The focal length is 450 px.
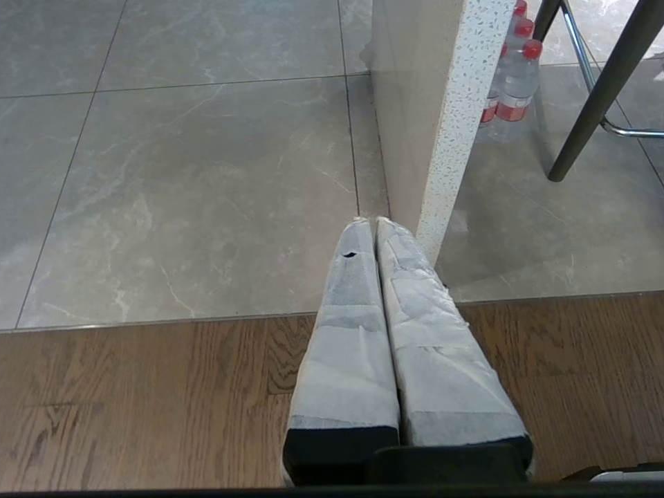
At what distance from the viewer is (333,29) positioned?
1.209 metres

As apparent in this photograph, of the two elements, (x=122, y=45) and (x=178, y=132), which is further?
(x=122, y=45)

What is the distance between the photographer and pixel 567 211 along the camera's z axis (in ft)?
2.871

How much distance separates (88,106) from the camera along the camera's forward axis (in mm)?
1077

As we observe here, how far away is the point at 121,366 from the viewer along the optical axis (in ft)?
2.411

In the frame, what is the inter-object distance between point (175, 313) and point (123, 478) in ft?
0.858

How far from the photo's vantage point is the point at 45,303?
0.800m

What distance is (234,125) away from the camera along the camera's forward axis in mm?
1026

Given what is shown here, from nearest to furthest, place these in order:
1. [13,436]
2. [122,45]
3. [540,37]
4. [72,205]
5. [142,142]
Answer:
1. [13,436]
2. [72,205]
3. [142,142]
4. [540,37]
5. [122,45]

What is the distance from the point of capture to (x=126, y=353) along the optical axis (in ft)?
2.447

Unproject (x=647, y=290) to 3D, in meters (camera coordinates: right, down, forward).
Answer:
(0.551, 0.073, 0.781)

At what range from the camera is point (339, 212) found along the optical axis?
0.890 m

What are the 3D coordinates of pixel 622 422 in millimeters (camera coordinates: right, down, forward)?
(441, 263, 674)

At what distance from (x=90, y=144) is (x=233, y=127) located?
0.319m

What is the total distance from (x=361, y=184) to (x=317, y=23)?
1.882 feet

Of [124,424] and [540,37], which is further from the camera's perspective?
[540,37]

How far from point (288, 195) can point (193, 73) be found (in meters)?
0.469

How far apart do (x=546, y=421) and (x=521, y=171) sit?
49.7 centimetres

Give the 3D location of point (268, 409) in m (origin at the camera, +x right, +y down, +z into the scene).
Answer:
(-0.098, 0.249, 0.692)

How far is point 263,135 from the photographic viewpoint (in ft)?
3.304

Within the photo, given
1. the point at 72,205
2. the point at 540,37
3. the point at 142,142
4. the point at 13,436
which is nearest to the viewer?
the point at 13,436

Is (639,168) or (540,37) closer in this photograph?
(639,168)

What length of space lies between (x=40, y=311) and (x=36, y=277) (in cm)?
7.6
